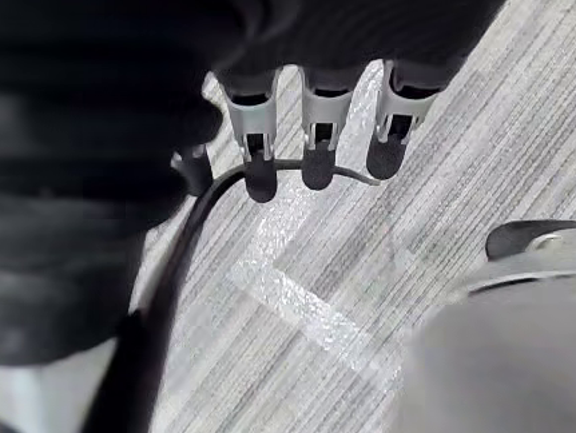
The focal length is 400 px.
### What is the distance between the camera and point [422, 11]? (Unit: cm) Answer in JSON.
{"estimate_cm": 8}

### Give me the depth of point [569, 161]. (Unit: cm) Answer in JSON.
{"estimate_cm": 52}

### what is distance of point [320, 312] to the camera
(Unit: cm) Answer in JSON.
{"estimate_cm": 53}

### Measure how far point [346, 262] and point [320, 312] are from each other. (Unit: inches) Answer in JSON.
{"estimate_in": 3}

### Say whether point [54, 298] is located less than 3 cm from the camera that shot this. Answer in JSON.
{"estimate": false}

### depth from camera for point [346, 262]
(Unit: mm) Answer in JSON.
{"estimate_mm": 532}

